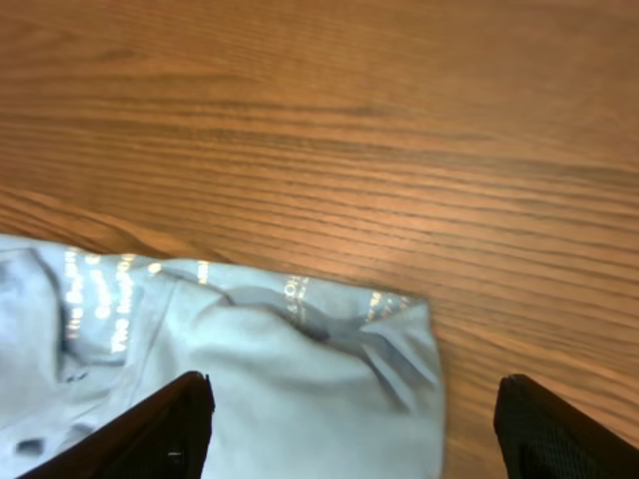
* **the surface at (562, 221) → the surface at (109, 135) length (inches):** 12.2
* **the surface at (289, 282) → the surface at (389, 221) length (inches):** 2.9
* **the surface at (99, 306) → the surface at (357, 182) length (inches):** 7.3
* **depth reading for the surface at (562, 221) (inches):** 10.0
